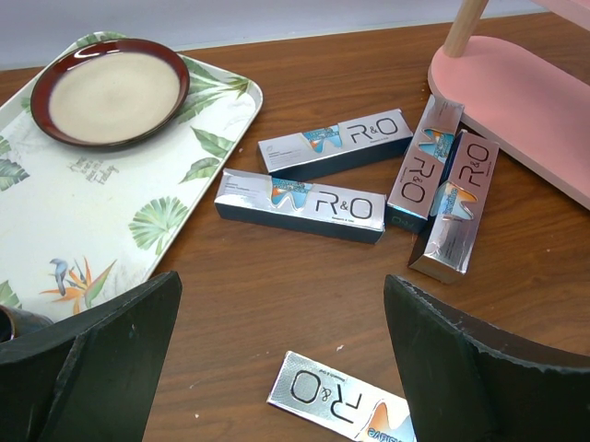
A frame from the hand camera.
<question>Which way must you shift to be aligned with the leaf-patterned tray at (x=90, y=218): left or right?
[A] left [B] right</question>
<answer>A</answer>
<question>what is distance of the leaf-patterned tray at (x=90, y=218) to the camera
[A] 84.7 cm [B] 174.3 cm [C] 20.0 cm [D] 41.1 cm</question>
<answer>D</answer>
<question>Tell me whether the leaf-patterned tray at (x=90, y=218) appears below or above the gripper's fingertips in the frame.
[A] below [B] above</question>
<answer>B</answer>
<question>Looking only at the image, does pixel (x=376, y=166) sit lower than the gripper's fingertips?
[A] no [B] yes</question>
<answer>A</answer>
